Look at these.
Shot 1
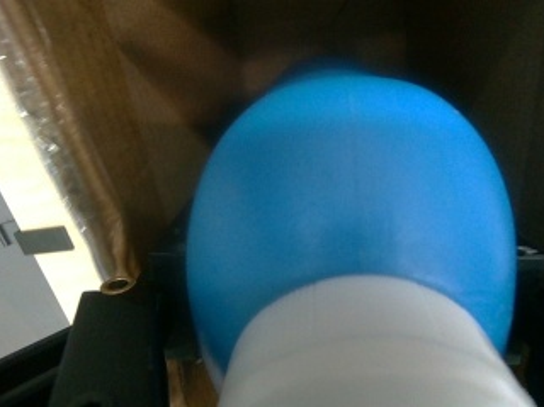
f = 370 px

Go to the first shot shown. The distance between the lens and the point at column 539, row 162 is 0.07 metres.
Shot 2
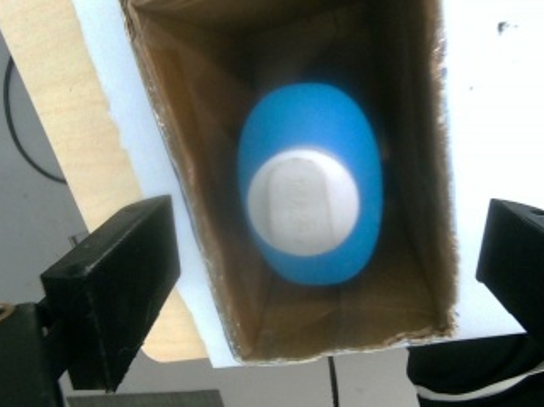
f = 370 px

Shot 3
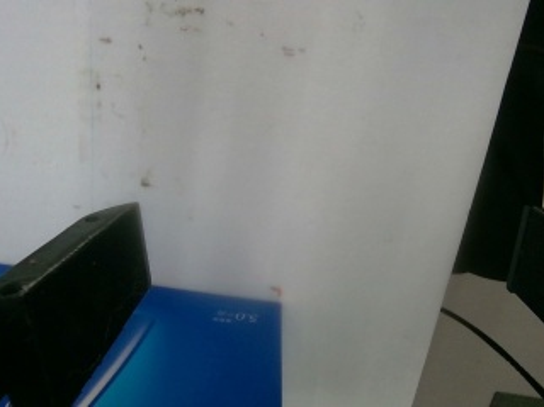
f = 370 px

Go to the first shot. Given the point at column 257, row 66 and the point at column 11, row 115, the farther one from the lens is the point at column 11, row 115.
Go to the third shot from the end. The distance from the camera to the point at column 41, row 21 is 0.06 metres.
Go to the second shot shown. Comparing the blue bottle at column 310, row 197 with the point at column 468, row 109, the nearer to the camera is the blue bottle at column 310, row 197.
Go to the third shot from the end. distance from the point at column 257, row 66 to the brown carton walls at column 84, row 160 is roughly 0.16 metres
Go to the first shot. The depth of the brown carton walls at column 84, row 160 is 0.06 metres.
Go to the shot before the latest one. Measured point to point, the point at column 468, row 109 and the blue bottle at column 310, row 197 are 0.23 metres apart.
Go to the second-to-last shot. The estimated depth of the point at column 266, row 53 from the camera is 0.27 metres.
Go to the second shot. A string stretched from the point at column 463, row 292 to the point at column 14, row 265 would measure 1.41 metres.
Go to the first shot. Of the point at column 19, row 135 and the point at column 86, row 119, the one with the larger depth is the point at column 19, row 135.
